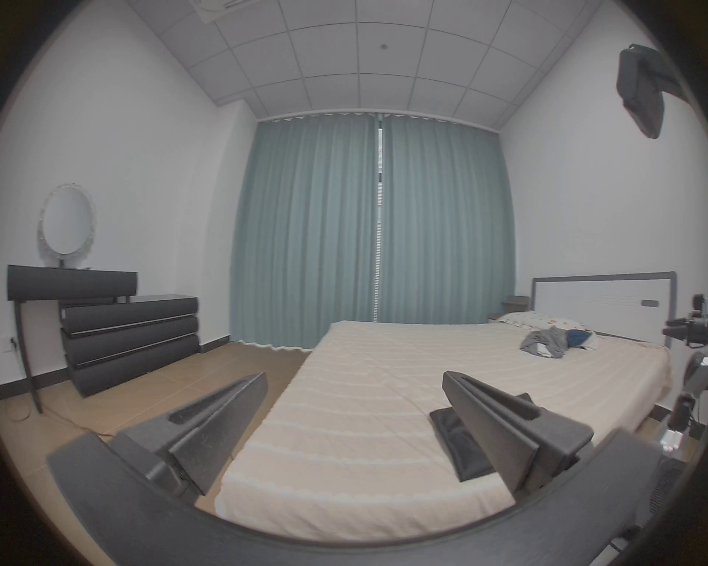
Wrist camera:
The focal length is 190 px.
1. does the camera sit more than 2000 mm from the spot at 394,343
No
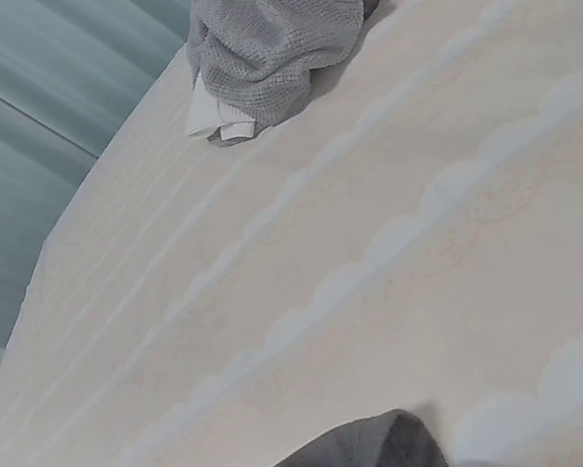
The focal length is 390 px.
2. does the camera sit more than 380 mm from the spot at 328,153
No
